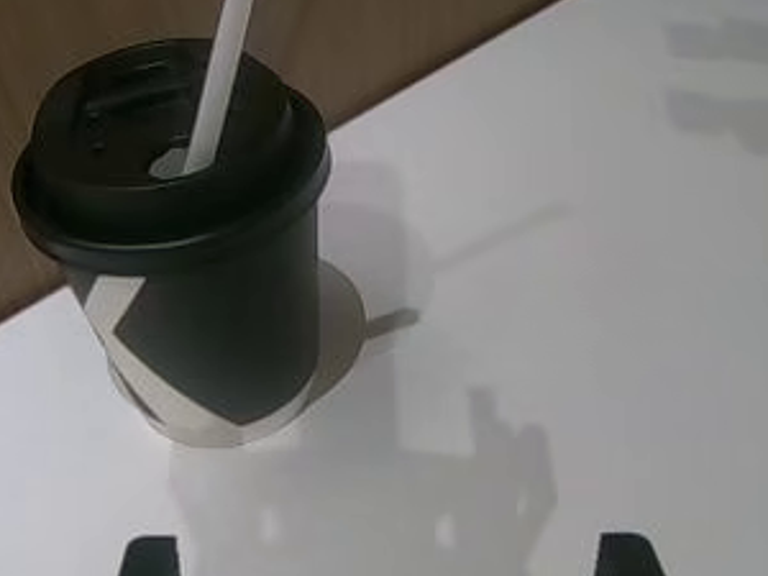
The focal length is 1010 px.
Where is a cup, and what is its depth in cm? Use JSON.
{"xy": [190, 272], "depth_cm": 26.4}
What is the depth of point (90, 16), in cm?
35.4
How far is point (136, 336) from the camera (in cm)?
28.6
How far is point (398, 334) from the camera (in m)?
0.360
